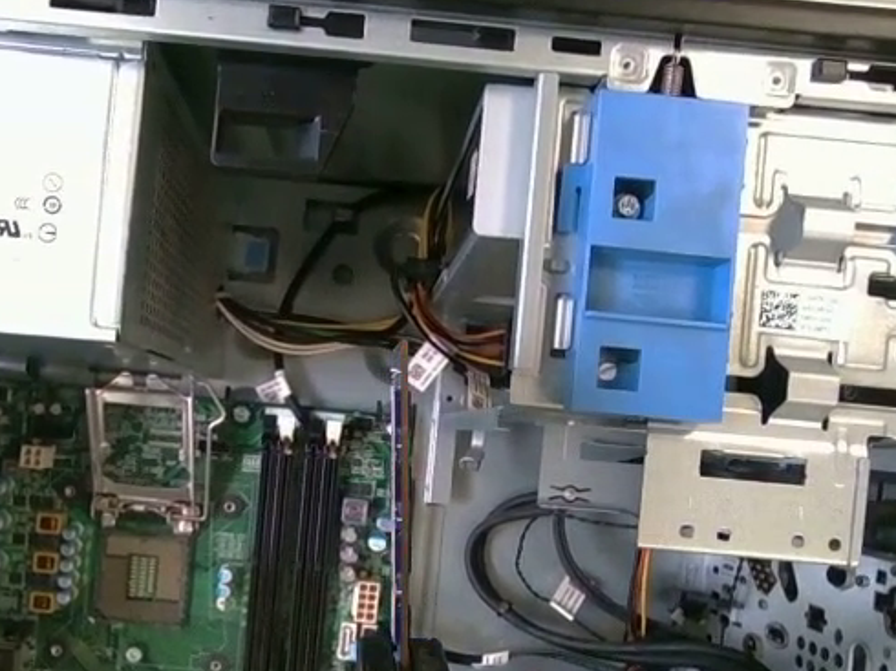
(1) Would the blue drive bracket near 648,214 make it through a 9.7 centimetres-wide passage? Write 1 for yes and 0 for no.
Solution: 1
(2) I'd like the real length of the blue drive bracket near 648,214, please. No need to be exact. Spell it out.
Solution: Eight centimetres.
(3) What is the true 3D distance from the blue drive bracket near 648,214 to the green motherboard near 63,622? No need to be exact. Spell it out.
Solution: Thirty centimetres.
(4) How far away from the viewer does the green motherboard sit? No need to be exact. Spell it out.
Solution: Thirty-four centimetres.
